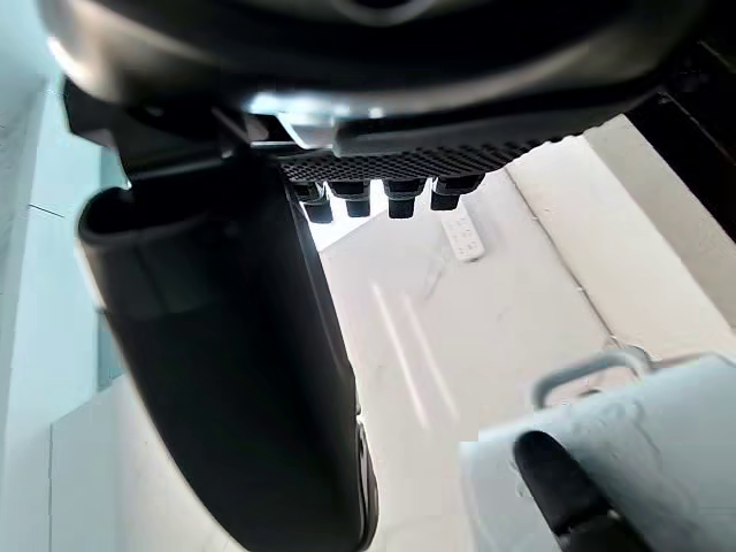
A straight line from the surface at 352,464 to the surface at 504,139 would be 0.073 m long.
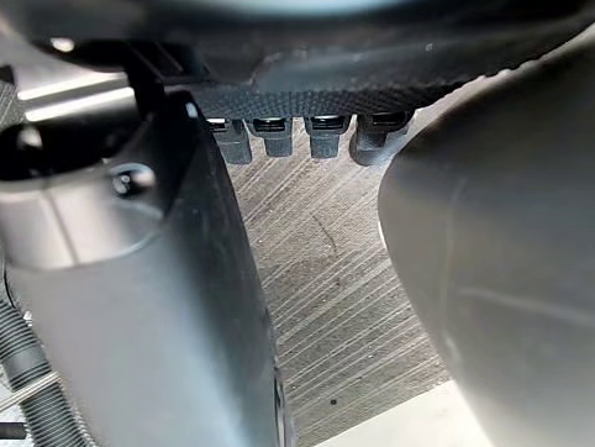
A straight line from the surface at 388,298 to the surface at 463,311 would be 0.655 m long.
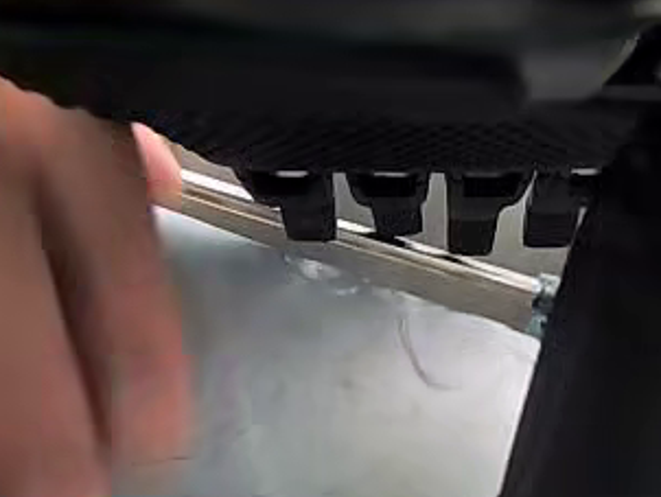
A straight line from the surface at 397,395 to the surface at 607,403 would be 0.064 m long.
